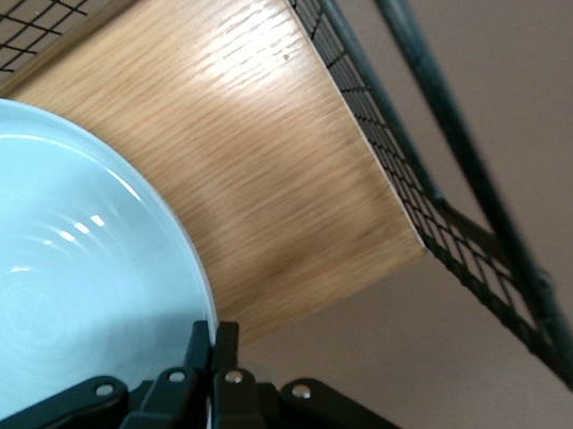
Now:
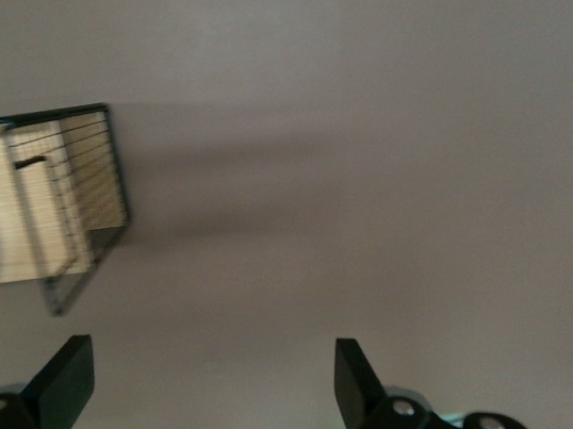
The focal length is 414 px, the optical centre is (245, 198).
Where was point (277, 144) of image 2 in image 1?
out of view
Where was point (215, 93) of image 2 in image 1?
out of view
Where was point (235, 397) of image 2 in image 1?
out of view
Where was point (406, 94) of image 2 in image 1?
out of view
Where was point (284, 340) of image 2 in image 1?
out of view
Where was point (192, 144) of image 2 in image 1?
[413, 7]
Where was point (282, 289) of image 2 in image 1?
out of view
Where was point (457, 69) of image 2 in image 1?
out of view
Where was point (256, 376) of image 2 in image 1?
out of view
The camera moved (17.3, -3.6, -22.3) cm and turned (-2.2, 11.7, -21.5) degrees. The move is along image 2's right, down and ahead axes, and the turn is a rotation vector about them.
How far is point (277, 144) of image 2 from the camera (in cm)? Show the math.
Match in image 1: out of view, so can't triangulate
Estimated depth ~ 53.6 cm
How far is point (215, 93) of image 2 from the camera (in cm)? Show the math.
Match in image 1: out of view, so can't triangulate
Estimated depth ~ 51.7 cm
